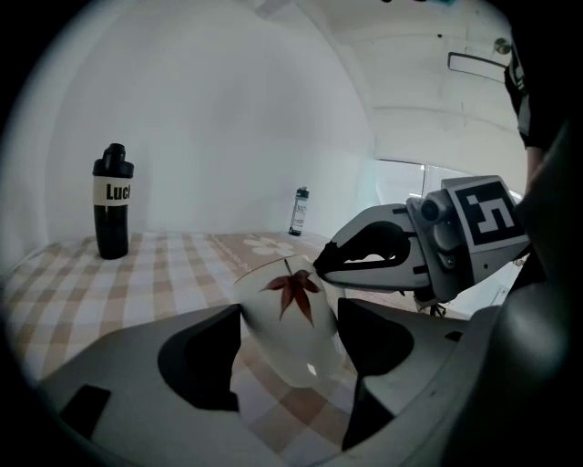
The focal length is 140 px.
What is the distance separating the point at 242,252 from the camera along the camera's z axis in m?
0.367

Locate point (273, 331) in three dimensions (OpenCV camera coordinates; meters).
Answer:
(-0.012, 0.064, 0.077)

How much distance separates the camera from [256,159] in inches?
20.74

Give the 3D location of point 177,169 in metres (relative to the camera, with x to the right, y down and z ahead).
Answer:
(-0.353, -0.195, 0.326)

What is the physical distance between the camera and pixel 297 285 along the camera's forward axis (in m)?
0.088

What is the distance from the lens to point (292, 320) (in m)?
0.077

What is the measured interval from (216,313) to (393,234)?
162 millimetres

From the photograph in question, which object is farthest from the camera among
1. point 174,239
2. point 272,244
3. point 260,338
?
point 272,244

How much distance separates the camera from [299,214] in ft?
2.356

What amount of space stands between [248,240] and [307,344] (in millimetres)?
449

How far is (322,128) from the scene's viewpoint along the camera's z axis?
79.4 centimetres

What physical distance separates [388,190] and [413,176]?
23.49 inches

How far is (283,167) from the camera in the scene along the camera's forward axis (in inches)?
25.66

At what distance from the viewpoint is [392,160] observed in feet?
7.429

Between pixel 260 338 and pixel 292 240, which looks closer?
pixel 260 338

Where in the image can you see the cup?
[288, 322]

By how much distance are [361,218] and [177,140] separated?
523 millimetres

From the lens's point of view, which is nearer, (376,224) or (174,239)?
(376,224)
